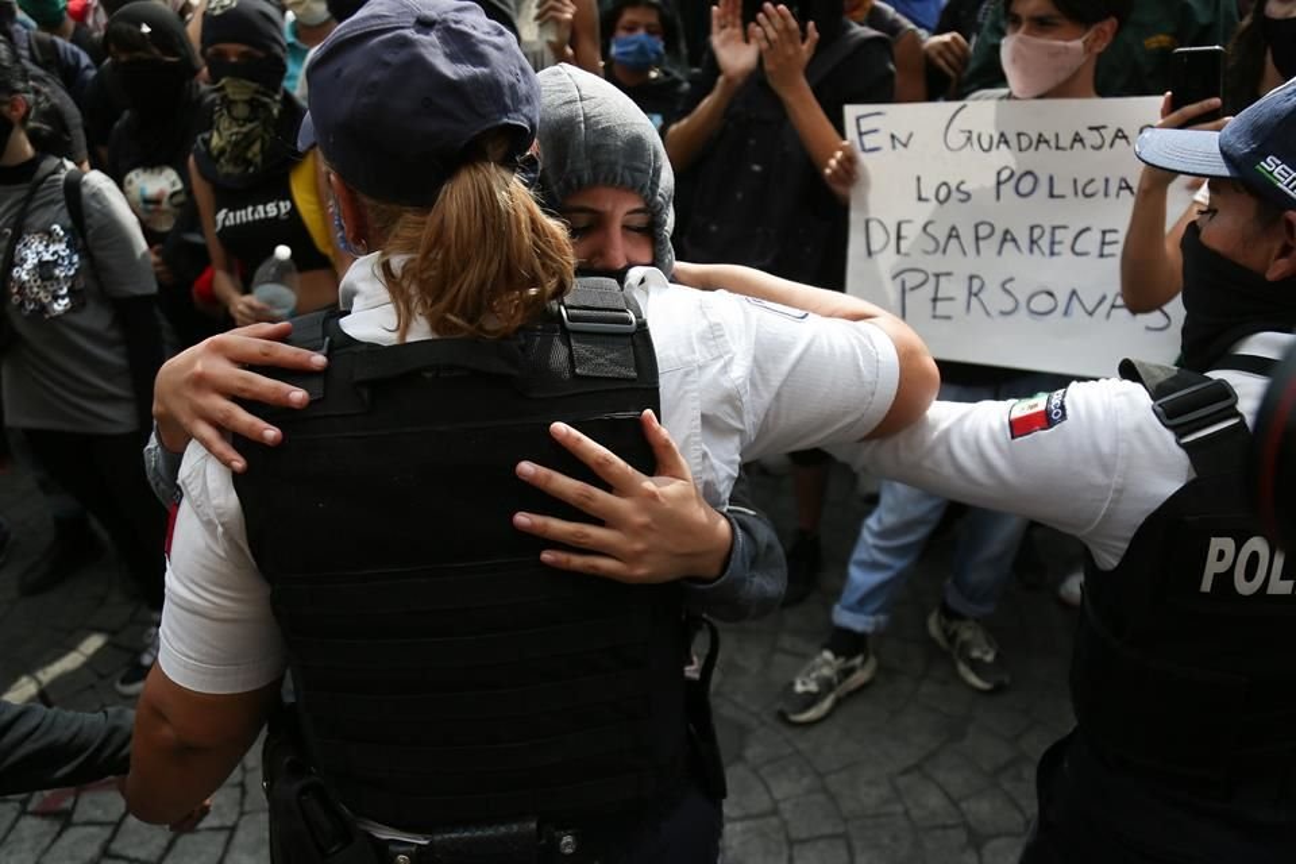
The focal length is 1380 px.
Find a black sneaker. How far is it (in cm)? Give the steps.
Location: (825, 685)
Endpoints: (779, 714), (872, 654)
Apparent size = √((872 − 779)² + (714 − 654)²) = 111 px
Real size ≈ 20.5 cm
Depth = focal length × real size ÷ apparent size = 1380 × 20.5 ÷ 111 = 254.9 cm
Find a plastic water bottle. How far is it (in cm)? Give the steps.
Location: (277, 282)
Endpoints: (276, 246), (280, 319)
Apparent size = √((280 − 276)² + (319 − 246)²) = 73 px
Real size ≈ 13.2 cm
Depth = focal length × real size ÷ apparent size = 1380 × 13.2 ÷ 73 = 249.5 cm
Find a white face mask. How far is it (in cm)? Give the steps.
Location: (1040, 62)
Endpoints: (1003, 69), (1087, 53)
Apparent size = √((1087 − 1003)² + (69 − 53)²) = 86 px
Real size ≈ 14.1 cm
Depth = focal length × real size ÷ apparent size = 1380 × 14.1 ÷ 86 = 226.3 cm
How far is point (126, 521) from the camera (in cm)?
271.0
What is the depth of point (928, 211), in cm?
234.9
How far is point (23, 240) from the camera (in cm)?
237.2
